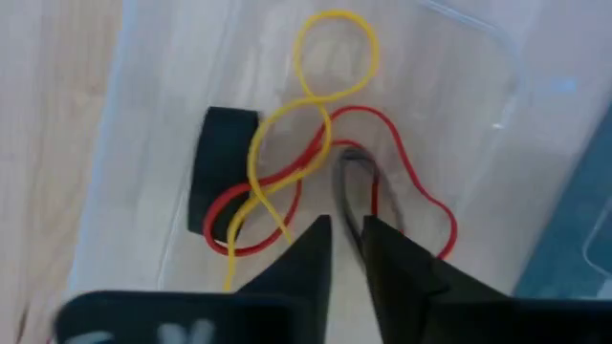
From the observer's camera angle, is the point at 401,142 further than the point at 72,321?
Yes

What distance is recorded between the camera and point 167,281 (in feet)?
0.469

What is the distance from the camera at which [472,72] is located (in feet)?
0.400

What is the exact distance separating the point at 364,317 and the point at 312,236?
8.5cm

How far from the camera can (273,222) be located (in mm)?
132

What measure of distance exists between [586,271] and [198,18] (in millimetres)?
196

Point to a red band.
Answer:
(415, 185)

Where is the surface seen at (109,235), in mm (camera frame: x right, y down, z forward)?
(-89, 27, 138)

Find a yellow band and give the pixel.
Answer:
(316, 106)

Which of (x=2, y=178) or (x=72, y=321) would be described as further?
(x=2, y=178)

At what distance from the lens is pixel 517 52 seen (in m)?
0.122

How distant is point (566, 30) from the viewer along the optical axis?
0.399ft

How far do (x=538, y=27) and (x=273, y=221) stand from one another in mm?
132

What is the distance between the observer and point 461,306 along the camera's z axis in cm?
4.6

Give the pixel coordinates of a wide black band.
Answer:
(222,162)

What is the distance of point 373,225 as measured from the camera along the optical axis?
0.313 ft

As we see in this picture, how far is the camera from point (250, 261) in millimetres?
139

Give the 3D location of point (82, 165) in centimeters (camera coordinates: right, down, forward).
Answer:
(-9.6, -0.4, 13.0)

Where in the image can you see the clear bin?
(483, 57)

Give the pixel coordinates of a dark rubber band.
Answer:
(353, 177)
